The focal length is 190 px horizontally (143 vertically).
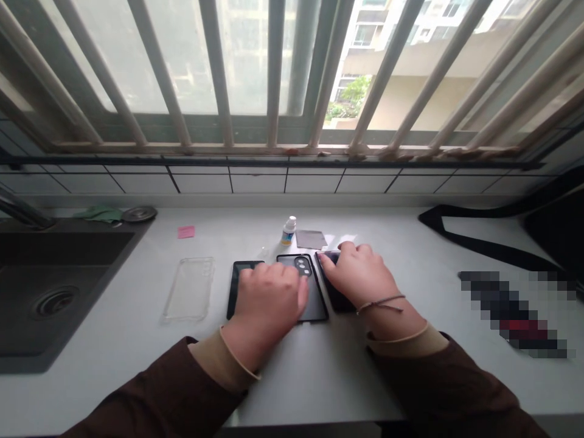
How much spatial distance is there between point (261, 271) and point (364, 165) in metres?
0.44

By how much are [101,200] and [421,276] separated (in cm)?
86.7

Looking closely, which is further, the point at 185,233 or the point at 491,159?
the point at 491,159

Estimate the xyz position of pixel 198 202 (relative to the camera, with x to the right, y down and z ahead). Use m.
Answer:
(-0.285, -0.067, 0.564)

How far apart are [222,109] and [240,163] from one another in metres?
0.14

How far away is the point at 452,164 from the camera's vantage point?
1.843ft

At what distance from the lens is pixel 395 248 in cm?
51.2

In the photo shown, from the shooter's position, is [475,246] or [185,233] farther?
[475,246]

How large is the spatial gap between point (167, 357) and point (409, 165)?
2.255ft

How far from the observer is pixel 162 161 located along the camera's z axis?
1.426ft

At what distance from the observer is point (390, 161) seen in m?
0.52

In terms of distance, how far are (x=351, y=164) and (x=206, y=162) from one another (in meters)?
0.36

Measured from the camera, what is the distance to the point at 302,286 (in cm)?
32.2

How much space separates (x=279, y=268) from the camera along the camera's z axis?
1.024 feet

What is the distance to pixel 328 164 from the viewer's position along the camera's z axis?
0.51 m

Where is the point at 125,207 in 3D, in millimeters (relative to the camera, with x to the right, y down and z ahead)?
(-484, -43, 513)

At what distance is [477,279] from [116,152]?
0.84 m

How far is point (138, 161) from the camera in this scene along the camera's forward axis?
0.43 meters

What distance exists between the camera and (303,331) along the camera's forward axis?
31.8 cm

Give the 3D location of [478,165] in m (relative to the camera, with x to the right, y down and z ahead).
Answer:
(0.477, -0.185, 0.570)
